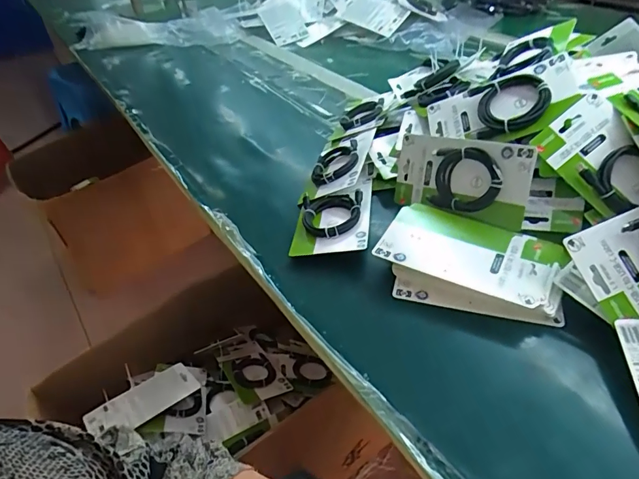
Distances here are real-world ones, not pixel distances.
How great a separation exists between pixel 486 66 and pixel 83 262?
1.43m

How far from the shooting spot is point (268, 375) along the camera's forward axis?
2.751 feet

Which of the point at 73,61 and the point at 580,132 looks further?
the point at 73,61

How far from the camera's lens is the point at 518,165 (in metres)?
0.51

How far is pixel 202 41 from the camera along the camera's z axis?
127.5cm

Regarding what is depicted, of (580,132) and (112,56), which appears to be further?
(112,56)

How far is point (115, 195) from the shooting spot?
135.6 cm

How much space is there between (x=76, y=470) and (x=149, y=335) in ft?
2.02

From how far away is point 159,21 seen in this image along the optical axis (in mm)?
1256

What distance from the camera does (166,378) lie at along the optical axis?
30.97 inches

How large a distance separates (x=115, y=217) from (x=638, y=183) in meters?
1.40

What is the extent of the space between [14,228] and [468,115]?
1.49 m

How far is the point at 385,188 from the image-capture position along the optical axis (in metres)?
0.66

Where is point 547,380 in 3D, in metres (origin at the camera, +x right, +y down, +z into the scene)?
(0.216, 0.133, 0.410)

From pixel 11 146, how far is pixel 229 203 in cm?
201.2

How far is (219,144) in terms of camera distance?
0.95 m

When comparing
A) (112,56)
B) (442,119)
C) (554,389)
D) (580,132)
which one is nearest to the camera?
(554,389)

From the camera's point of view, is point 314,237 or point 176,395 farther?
point 176,395

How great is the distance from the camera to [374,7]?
1.22 metres

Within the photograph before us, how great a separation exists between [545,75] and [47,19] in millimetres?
1585

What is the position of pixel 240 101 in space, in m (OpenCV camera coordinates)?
(-0.183, -0.322, 1.008)

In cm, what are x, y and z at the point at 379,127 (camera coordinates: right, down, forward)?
(10.3, -19.0, 73.4)

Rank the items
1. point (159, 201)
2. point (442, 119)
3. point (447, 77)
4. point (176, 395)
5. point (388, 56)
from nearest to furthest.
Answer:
point (442, 119) → point (447, 77) → point (176, 395) → point (388, 56) → point (159, 201)
